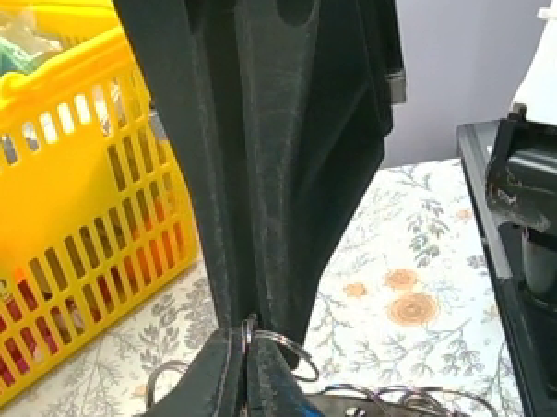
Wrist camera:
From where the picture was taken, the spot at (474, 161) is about 74 cm away.
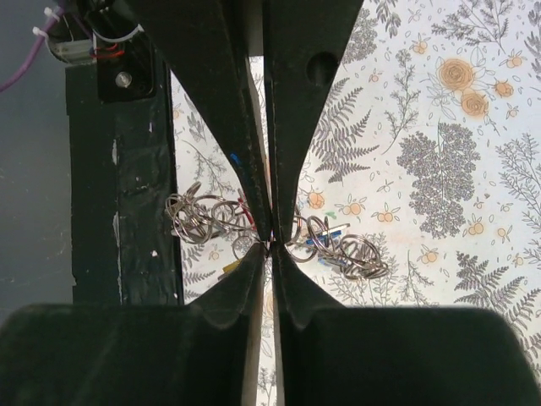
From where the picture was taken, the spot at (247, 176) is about 11 cm away.
